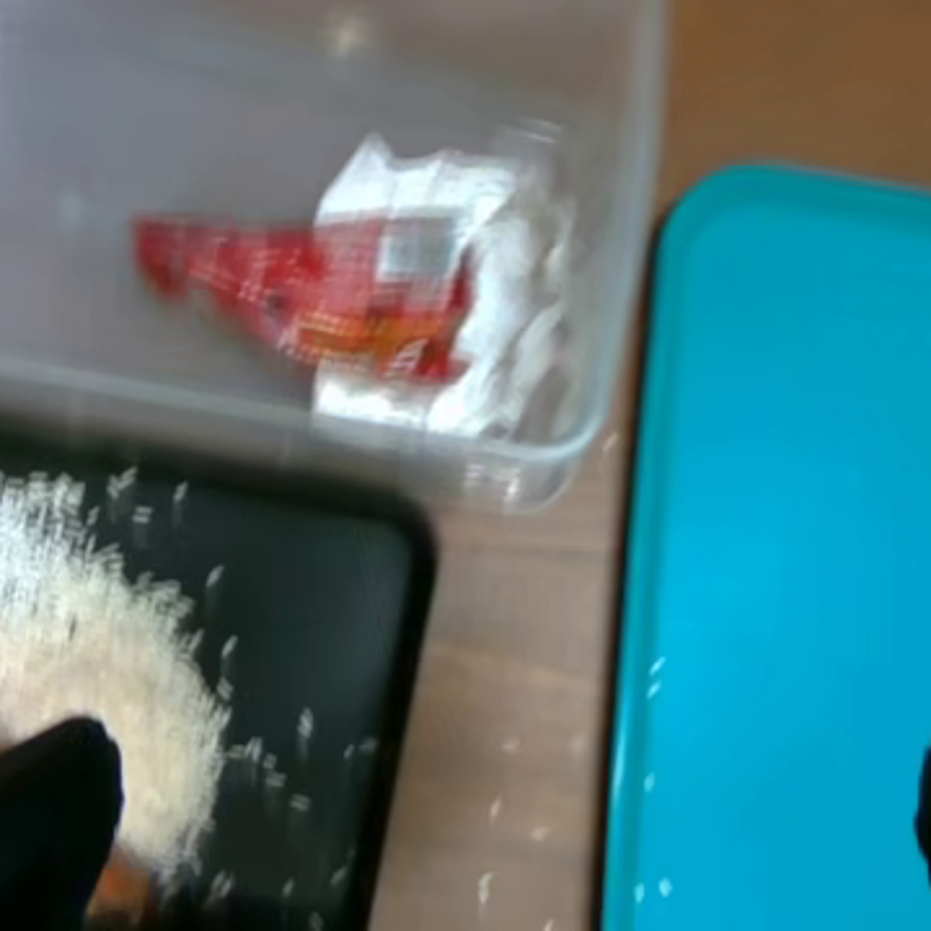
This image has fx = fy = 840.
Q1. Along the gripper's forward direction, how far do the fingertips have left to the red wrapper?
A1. 9.4 inches

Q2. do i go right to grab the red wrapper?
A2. no

